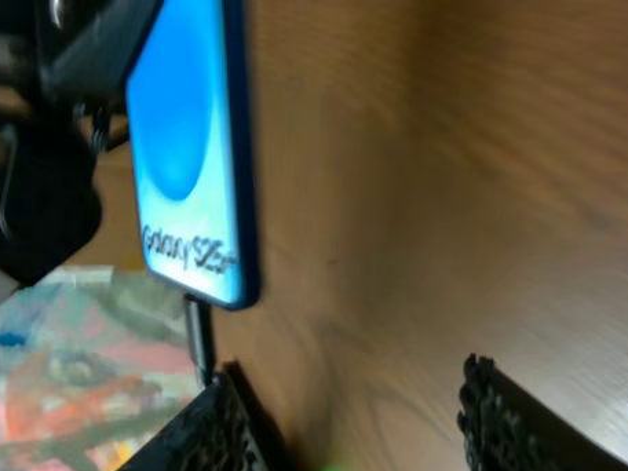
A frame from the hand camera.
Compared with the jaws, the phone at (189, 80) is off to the left.
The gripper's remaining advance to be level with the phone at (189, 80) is 4.4 centimetres.
